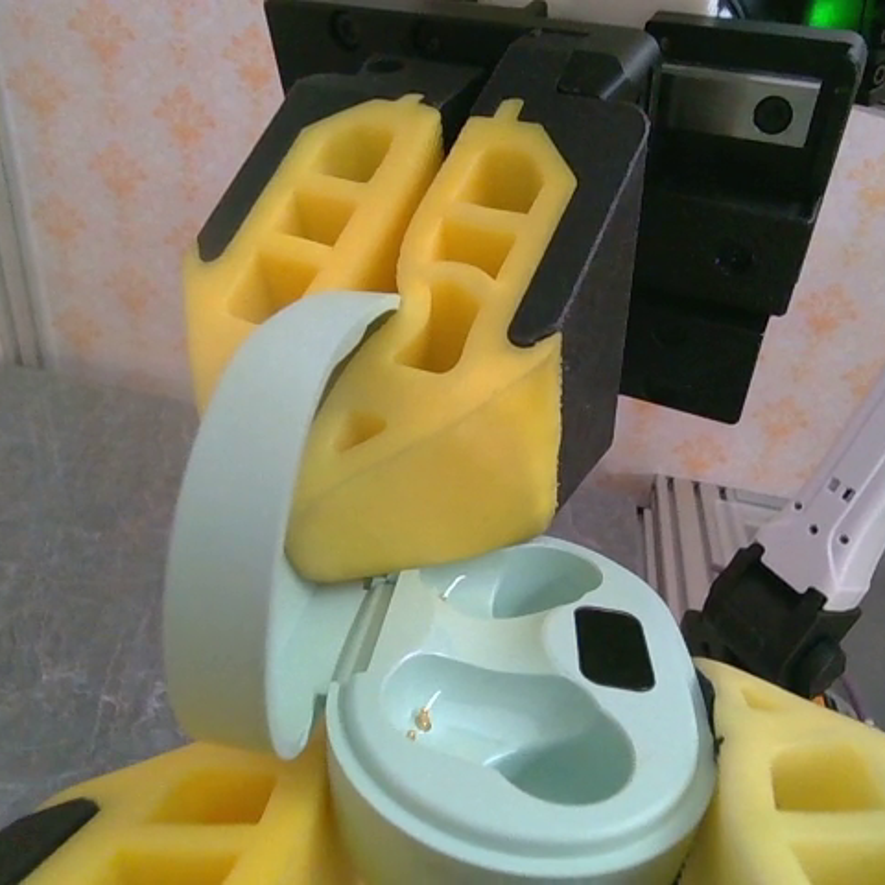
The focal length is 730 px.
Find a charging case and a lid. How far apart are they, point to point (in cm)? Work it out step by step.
Charging case: at (507, 699), depth ≈ 7.7 cm
Lid: at (253, 637), depth ≈ 6.0 cm
Offset across the image ≈ 2.4 cm
Depth offset = 7.7 − 6.0 = 1.7 cm
Total distance = √(offset across the image² + depth offset²) = √(2.4² + 1.7²) = 2.9 cm
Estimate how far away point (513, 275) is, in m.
0.087
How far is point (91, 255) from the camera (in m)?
0.760
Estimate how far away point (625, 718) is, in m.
0.072
